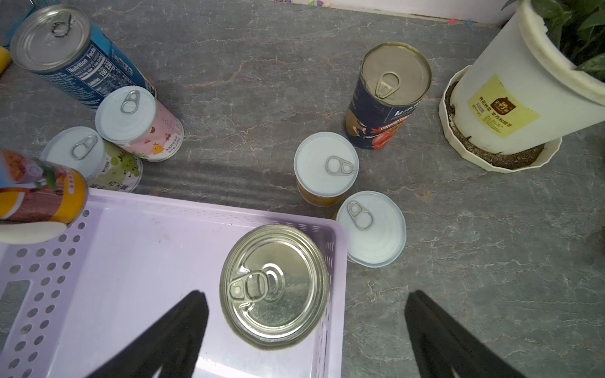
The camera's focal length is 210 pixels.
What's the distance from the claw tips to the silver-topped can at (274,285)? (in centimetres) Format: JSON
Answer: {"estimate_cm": 7.8}
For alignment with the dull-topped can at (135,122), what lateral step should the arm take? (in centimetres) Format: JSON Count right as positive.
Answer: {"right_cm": -20.7}
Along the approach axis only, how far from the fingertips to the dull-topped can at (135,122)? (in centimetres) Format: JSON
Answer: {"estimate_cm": 19.8}
